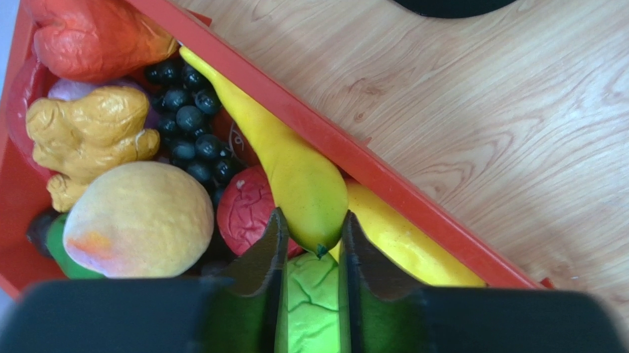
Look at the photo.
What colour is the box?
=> The box is red.
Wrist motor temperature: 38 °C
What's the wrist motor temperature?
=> The wrist motor temperature is 38 °C.
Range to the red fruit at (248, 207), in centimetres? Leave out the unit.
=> 19.2
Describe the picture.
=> A gripper reaches over a box of assorted fruit, with a wood-grain surface beside it.
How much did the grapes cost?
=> I can't tell the price of the grapes from the photo.
